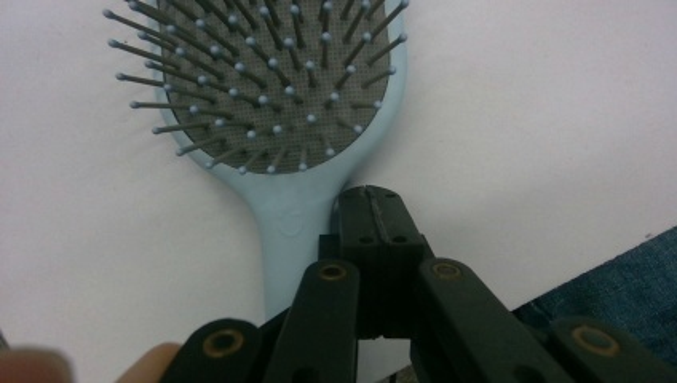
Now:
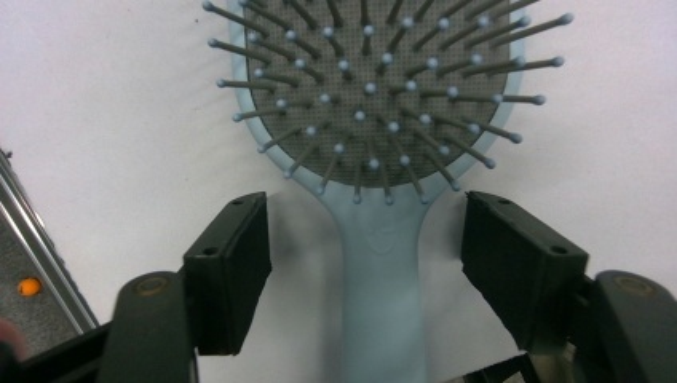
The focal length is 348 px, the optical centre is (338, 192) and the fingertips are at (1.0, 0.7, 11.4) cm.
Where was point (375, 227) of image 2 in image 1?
[284, 211]
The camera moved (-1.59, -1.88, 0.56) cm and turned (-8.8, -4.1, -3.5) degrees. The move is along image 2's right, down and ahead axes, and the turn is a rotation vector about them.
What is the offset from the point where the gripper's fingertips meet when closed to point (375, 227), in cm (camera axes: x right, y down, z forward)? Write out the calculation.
In image 1: (284, 211)
Lens distortion: small
With the camera's turn undone = (284, 211) rotated by (8.8, 4.1, 3.5) degrees = (310, 155)
Shift in y = 155 - 227 = -72 px
Pixels from centre = 155 - 192 = -37 px
Depth = (focal length * move down - pixels from centre * move ahead) / shift = (348 * (-1.88) - (-37) * 0.56) / (-72) = (-654.24 - (-20.72)) / (-72) = -633.52 / (-72) = 8.8 cm
Right of the camera = (x - centre x) * depth / focal length = (375 - 338) * 8.8 / 348 = 0.9 cm
Down from the camera = (y - centre y) * depth / focal length = (227 - 192) * 8.8 / 348 = 0.9 cm
Offset = (right, down, depth) - fingertips = (0.9, 0.9, 8.8) - (1.0, 0.7, 11.4) = (-0.1, 0.2, -2.6) cm
Between the fingers? yes
